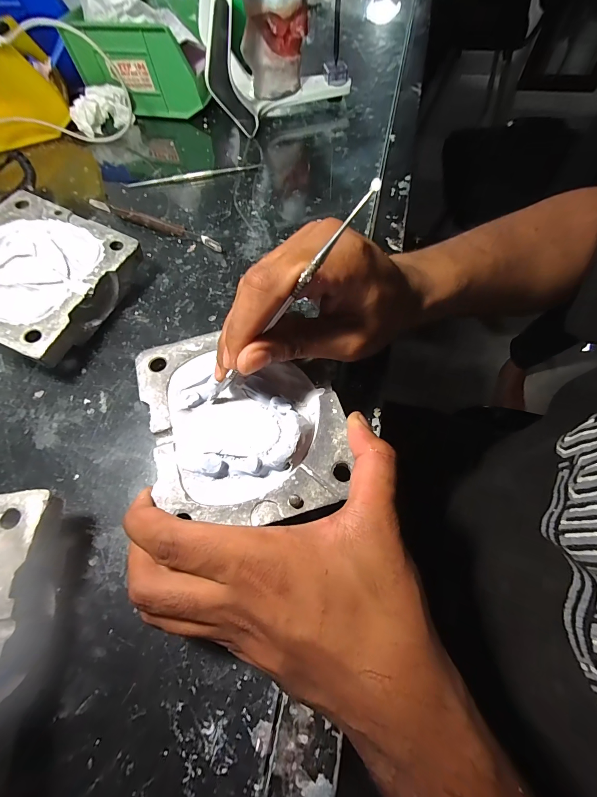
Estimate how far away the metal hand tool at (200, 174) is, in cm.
36.8
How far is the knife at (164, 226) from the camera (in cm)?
32.7
